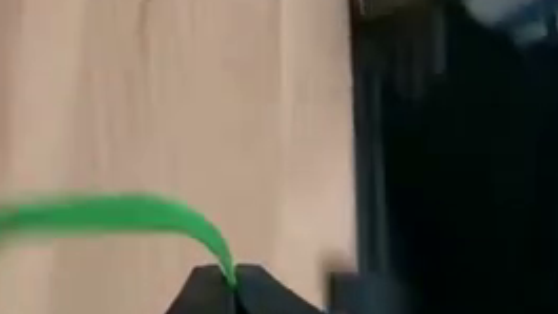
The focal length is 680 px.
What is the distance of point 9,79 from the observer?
0.226 meters

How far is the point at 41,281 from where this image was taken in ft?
0.697

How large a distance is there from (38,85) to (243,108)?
0.092m

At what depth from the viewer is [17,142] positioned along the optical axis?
0.727 ft

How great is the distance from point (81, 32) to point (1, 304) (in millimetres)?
107

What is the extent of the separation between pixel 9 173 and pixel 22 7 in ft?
0.209

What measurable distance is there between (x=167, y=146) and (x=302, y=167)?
0.228 feet

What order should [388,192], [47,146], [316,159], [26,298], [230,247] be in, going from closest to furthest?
[26,298], [47,146], [230,247], [316,159], [388,192]

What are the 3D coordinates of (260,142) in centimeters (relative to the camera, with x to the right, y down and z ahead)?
(-0.9, -0.6, 29.5)

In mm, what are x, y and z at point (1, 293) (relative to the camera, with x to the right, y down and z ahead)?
(-88, 43, 203)

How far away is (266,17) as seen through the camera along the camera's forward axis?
0.320 m

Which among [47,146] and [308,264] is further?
[308,264]

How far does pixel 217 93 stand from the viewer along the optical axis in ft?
0.942

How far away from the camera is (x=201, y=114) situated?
278 millimetres

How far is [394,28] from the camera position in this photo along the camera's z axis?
0.338m

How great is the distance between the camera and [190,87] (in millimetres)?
278

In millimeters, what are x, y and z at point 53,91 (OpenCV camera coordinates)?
(-81, -24, 236)

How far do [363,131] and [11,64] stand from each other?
175mm

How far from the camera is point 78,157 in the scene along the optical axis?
0.773 ft

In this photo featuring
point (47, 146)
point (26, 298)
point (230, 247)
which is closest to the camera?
point (26, 298)

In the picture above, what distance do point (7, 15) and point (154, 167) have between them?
77mm

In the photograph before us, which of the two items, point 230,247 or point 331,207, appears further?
point 331,207

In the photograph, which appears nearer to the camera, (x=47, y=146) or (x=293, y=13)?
(x=47, y=146)
